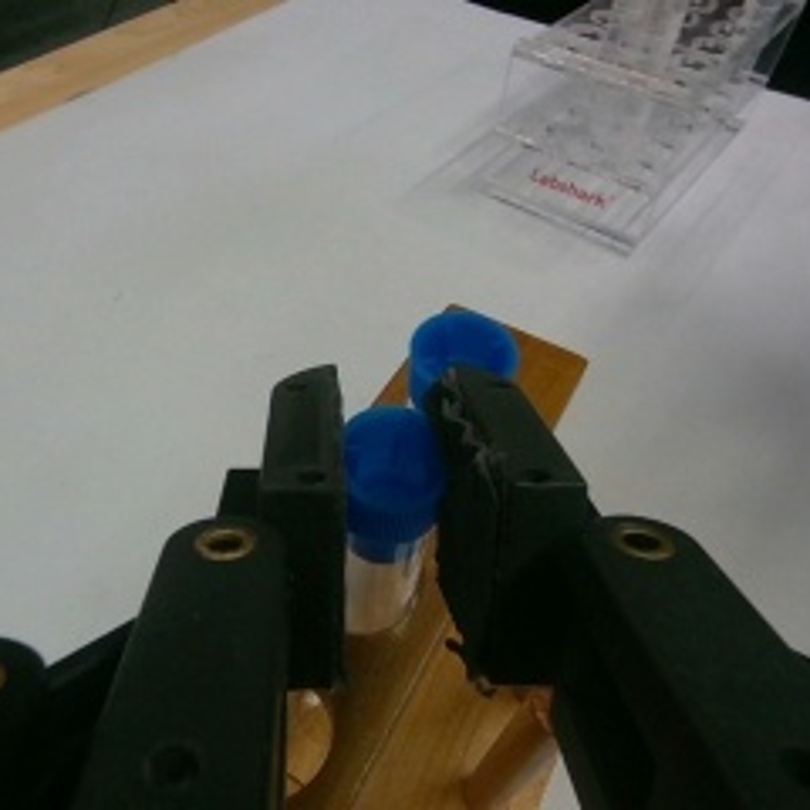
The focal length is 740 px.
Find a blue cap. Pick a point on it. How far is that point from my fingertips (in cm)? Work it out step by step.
Where the fingertips would meet: pixel (382, 454), depth ~ 11.4 cm
Blue cap: pixel (393, 450), depth ~ 9.0 cm
Forward = object depth - fingertip depth = 9.0 - 11.4 = -2.4 cm
Right of the fingertips ~ -0.1 cm
Down from the fingertips ~ -0.2 cm
Total distance = sqrt(forward**2 + right**2 + down**2) = sqrt((-2.4)**2 + (-0.1)**2 + (-0.2)**2) = 2.4 cm
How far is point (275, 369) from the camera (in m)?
0.278
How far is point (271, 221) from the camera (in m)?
0.342
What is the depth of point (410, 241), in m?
0.335
